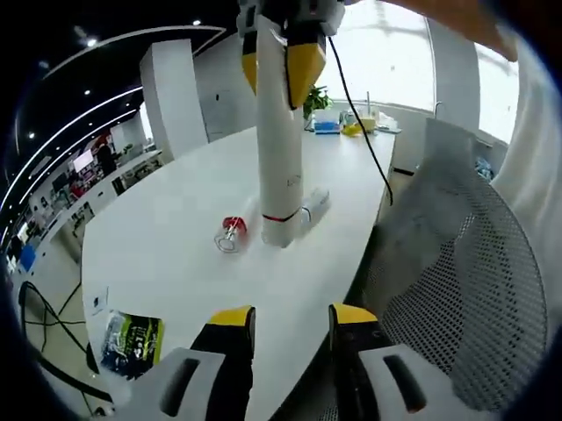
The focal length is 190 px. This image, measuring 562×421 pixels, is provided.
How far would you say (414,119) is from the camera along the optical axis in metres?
1.517

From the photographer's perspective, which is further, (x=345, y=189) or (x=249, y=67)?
(x=345, y=189)

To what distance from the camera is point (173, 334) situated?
17.7 centimetres

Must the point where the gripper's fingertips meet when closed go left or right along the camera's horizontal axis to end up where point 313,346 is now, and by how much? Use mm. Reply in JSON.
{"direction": "right", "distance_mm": 28}

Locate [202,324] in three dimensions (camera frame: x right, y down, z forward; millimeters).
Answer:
(-111, 131, 192)

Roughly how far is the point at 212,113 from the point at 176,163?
111.88 inches

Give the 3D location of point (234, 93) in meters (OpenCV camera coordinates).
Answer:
(-0.938, -2.214, 2.524)

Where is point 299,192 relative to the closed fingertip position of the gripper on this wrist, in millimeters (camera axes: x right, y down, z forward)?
(11, -74, 24)

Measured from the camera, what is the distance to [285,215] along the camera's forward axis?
0.481 ft

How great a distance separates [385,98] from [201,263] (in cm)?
258.7

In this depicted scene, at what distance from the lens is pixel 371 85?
5.614 feet

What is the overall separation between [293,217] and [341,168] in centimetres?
40.5

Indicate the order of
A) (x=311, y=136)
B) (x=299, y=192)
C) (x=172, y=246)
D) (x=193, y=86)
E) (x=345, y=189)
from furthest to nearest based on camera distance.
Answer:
(x=193, y=86)
(x=311, y=136)
(x=345, y=189)
(x=172, y=246)
(x=299, y=192)

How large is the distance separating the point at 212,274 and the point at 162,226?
9.68 inches

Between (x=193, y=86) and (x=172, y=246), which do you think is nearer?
(x=172, y=246)

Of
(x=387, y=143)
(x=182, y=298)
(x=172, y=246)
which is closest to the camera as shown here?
(x=182, y=298)

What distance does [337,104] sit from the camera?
2.045 m

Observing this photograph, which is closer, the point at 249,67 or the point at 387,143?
the point at 249,67

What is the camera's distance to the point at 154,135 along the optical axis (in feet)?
7.087

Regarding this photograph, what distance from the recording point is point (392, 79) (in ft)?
4.971

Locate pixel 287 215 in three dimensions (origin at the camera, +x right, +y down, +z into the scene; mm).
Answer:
(-2, -5, 147)

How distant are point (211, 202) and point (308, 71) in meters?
0.413

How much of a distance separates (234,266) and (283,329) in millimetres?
124

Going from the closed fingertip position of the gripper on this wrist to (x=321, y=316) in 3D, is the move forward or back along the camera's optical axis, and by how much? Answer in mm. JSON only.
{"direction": "forward", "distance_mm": 68}

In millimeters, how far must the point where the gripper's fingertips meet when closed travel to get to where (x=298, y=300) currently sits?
100

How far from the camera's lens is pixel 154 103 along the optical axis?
1.725 meters

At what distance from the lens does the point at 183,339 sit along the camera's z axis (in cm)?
17.3
